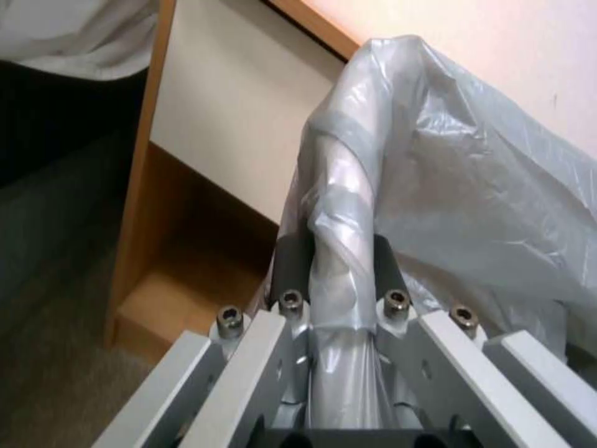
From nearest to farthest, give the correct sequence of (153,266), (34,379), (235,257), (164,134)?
1. (164,134)
2. (34,379)
3. (153,266)
4. (235,257)

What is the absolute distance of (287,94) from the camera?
0.283m

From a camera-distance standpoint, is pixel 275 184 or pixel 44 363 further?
pixel 44 363

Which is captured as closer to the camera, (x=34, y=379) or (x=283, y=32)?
(x=283, y=32)

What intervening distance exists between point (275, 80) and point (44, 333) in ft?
1.380

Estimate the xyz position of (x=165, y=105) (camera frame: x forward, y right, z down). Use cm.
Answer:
(30.2, -13.4, -8.9)

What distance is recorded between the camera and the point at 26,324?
1.357 feet

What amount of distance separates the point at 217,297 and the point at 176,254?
0.308ft

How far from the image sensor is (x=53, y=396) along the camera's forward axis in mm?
385

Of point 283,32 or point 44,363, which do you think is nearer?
point 283,32

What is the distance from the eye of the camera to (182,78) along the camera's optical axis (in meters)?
0.290

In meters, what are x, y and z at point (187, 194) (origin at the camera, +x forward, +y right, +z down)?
(0.533, -0.197, -0.039)

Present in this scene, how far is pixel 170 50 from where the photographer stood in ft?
0.927

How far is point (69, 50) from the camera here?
256 millimetres

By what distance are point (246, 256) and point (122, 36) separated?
0.376 metres

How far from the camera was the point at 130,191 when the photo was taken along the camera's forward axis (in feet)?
1.126

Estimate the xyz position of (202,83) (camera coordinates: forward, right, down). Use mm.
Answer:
(289, -93, -101)

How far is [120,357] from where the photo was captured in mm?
451

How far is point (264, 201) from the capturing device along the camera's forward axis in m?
0.325

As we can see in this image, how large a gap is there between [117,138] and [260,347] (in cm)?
55.2

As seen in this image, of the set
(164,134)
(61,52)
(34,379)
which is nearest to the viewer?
(61,52)

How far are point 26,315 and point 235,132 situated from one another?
378 millimetres

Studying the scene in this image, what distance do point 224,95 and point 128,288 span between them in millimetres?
277
